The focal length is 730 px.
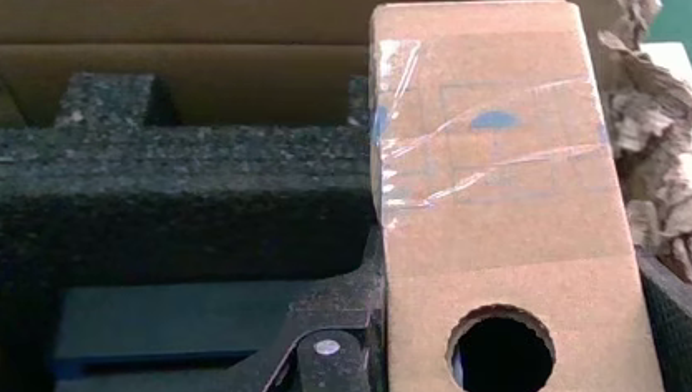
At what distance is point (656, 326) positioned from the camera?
129mm

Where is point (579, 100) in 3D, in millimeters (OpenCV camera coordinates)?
(50, -21, 152)

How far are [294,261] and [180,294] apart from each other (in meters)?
0.063

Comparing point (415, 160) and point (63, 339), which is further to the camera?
point (63, 339)

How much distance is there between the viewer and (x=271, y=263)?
37.5 cm

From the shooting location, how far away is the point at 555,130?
148 millimetres

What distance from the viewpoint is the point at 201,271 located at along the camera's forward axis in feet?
1.251

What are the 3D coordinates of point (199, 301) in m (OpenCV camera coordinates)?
(-0.073, 0.055, 0.384)

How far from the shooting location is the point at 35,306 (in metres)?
0.408

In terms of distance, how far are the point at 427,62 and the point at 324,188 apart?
176 mm

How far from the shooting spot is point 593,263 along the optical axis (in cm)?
13.2

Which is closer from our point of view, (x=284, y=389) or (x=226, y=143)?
(x=284, y=389)

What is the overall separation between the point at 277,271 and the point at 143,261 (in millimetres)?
65

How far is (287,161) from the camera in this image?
0.344 m

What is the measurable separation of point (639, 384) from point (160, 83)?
1.057 feet

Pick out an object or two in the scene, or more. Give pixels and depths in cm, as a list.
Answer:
- box (510, 341): 13.6 cm

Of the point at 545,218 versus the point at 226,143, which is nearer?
the point at 545,218

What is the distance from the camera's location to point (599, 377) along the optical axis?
12.0 centimetres
